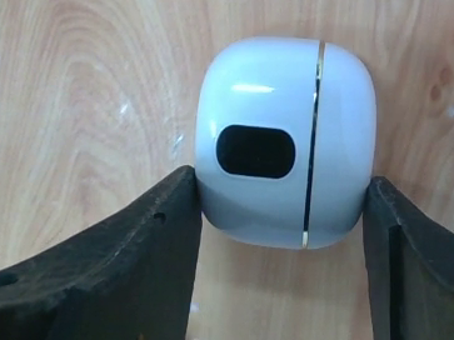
Operator: Along the viewing direction, how far away is the charging case located at (284, 128)?
Robot: 12.9 cm
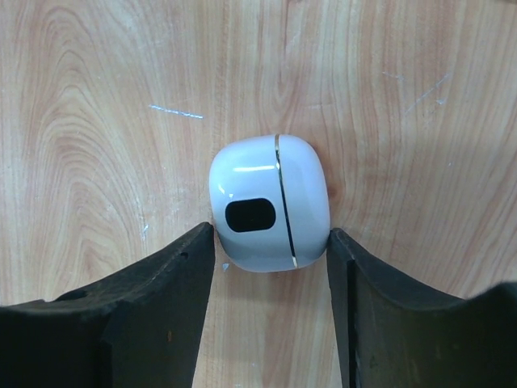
Operator: Along the viewing direction, how far away is the charging case located at (266, 178)?
Robot: 12.7 cm
